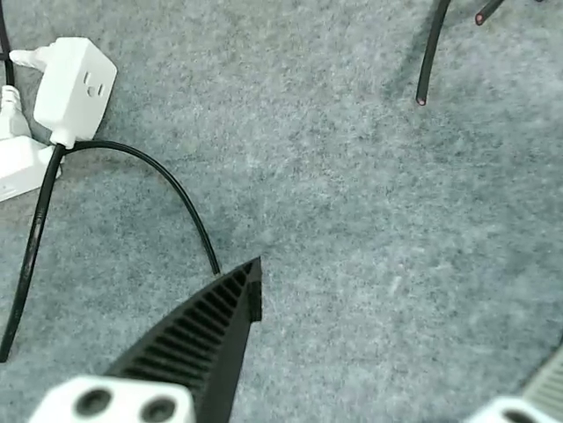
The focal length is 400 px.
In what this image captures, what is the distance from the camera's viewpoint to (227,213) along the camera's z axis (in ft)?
0.661

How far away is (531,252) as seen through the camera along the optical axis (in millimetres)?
170

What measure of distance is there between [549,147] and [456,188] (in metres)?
0.043

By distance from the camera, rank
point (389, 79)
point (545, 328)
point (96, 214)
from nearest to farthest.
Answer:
point (545, 328), point (389, 79), point (96, 214)

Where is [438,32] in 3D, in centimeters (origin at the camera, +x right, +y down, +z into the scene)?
(7.4, -8.4, 18.8)

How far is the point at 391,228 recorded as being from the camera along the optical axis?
0.183 m

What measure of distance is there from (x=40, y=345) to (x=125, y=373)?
0.167 meters

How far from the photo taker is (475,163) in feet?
0.592

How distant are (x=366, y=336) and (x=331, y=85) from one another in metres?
0.122

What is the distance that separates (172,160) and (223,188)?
33mm

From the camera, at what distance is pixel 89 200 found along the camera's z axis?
220mm

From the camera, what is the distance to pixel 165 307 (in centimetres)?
20.1

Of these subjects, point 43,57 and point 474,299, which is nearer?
point 474,299

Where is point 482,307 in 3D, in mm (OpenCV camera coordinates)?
(86, 41, 171)

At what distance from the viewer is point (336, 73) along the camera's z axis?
20.1cm

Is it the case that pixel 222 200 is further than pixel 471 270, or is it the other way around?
pixel 222 200

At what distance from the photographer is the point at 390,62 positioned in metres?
0.196

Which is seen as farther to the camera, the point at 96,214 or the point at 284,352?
the point at 96,214

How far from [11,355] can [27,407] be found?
0.029 m

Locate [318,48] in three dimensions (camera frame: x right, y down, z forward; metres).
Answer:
(0.019, -0.084, 0.205)

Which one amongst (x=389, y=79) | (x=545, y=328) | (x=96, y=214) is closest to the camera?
(x=545, y=328)

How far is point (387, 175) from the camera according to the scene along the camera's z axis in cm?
18.8

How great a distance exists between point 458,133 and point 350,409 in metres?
0.133
